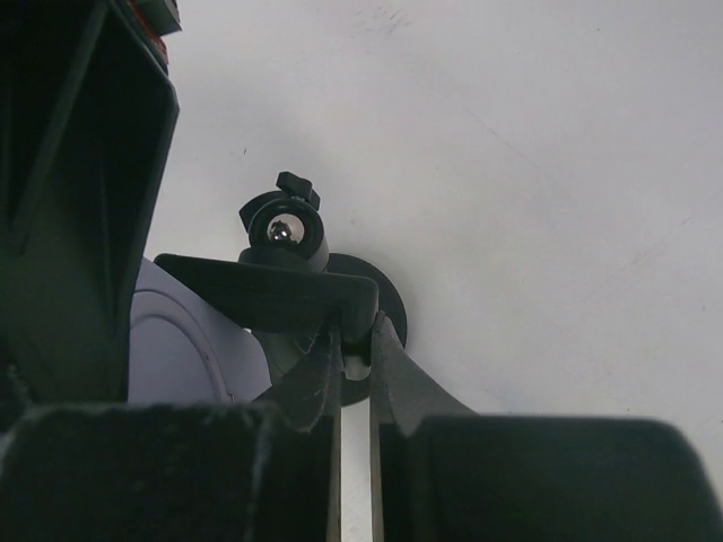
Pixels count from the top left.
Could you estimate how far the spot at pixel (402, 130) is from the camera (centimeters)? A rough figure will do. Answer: 39 cm.
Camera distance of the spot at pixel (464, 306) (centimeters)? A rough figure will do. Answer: 32 cm.
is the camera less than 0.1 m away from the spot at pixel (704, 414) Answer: No.
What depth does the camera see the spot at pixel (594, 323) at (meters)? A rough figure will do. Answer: 0.30 m.
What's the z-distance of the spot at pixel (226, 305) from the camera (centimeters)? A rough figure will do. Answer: 15 cm.
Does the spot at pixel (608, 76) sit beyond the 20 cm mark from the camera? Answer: Yes.
